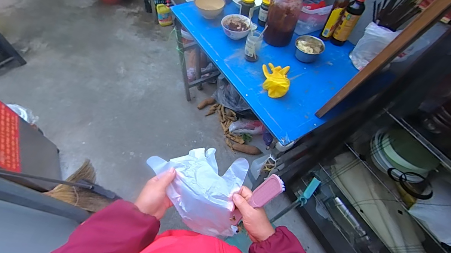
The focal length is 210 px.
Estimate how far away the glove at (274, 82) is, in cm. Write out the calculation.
Opposite edges: (271, 63), (271, 97)
Real size across the line of sight ~ 14.4 cm
Size in the image = 97 - 63 = 34 px
Depth = focal length * real size / size in the image = 210 * 14.4 / 34 = 88.9 cm
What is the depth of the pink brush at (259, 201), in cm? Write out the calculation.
Opposite edges: (230, 219), (282, 180)
Real size across the line of sight ~ 13.1 cm
Size in the image = sqrt((282 - 230)**2 + (219 - 180)**2) = 65 px
Depth = focal length * real size / size in the image = 210 * 13.1 / 65 = 42.3 cm
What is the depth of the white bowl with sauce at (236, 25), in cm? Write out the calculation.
Opposite edges: (221, 25), (251, 25)
Real size across the line of sight ~ 14.9 cm
Size in the image = 251 - 221 = 30 px
Depth = focal length * real size / size in the image = 210 * 14.9 / 30 = 104.3 cm
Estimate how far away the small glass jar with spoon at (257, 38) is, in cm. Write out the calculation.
Opposite edges: (265, 26), (255, 61)
Real size across the line of sight ~ 16.1 cm
Size in the image = sqrt((265 - 255)**2 + (61 - 26)**2) = 36 px
Depth = focal length * real size / size in the image = 210 * 16.1 / 36 = 93.9 cm
